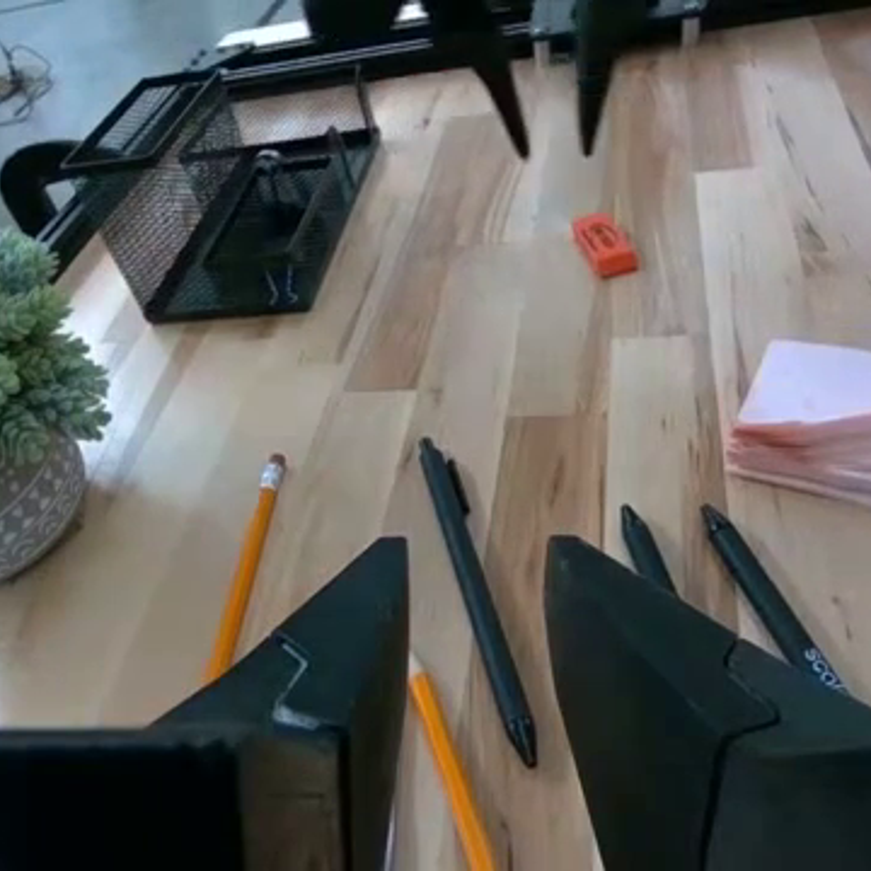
1. Holding the gripper still, which way must the eraser be shifted, right or left as the camera sees it, to end up at the gripper?
Left
2. During a right-to-left gripper sweep in the camera's view, is the eraser reached before or after the gripper's present spot?
Before
